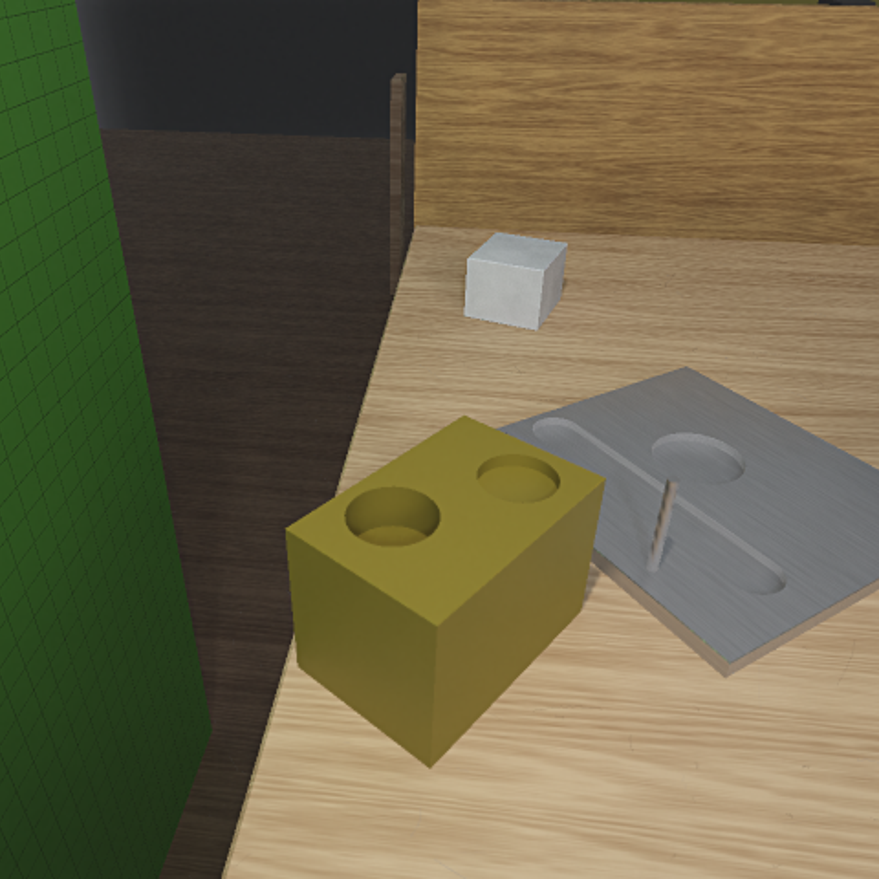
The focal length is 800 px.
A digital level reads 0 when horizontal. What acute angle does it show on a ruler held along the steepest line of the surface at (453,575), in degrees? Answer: 0
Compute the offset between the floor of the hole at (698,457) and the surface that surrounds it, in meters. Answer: 0.005
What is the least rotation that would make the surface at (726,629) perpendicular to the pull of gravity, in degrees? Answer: 0
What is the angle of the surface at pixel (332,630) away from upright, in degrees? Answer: 0
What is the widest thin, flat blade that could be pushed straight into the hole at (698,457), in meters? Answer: 0.050
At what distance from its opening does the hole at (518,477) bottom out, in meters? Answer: 0.006
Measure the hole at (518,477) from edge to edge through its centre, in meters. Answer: 0.033
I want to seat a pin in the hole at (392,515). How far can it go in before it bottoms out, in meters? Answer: 0.020
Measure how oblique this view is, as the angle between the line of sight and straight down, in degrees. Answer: 57
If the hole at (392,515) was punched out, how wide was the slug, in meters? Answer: 0.035
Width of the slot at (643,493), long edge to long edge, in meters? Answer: 0.029
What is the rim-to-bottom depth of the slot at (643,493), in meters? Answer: 0.005
